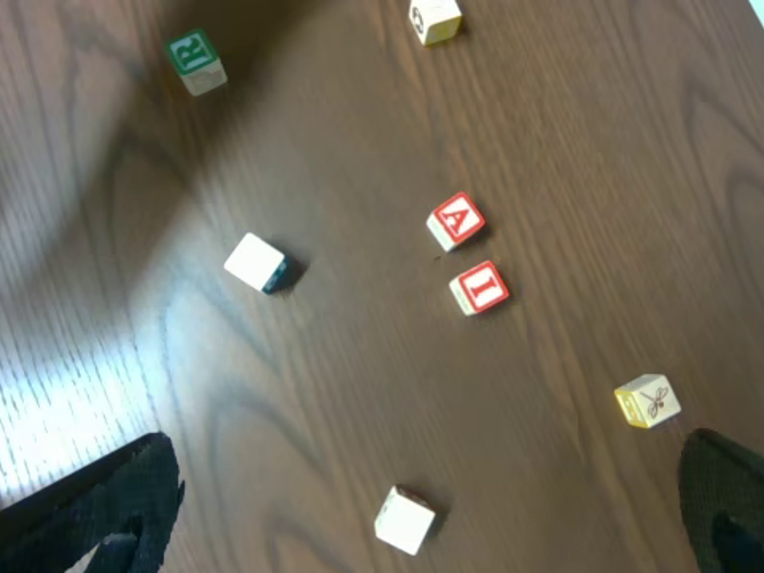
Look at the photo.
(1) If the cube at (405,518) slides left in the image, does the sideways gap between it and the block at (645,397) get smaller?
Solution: No.
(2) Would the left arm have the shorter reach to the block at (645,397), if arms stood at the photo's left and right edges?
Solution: No.
